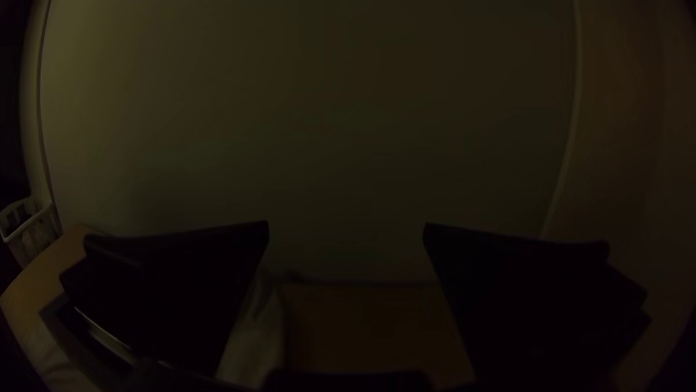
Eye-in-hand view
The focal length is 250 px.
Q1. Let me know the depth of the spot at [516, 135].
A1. about 16.1 inches

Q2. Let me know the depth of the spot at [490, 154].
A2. about 16.5 inches

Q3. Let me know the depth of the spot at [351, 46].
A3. about 14.1 inches

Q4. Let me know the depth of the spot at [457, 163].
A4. about 16.7 inches

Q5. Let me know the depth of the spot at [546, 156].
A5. about 16.7 inches

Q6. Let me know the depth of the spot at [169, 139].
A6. about 15.7 inches

